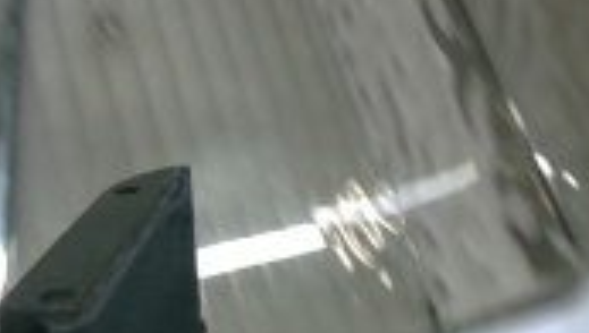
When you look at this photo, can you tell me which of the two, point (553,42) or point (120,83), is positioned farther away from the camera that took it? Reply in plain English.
It's point (553,42).

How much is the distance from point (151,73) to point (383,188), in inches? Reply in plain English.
The distance is about 3.3 in.

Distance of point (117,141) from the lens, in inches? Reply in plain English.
I'd say 9.0 in.

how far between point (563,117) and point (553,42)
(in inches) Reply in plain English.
Best guess: 1.4 in.

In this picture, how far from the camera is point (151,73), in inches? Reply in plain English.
That's 9.5 in.

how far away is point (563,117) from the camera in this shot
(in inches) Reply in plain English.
Looks like 10.9 in.

